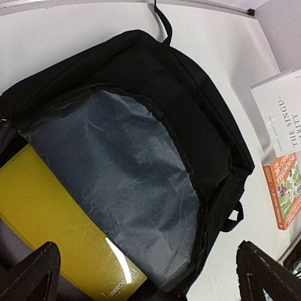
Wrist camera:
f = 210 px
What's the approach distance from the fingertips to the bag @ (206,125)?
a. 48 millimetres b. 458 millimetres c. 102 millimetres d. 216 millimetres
d
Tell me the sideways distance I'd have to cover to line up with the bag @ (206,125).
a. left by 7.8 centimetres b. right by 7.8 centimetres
b
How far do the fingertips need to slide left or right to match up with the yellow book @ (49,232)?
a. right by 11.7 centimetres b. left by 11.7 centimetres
b
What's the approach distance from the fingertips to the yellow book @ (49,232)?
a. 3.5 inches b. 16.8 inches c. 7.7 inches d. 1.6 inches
a
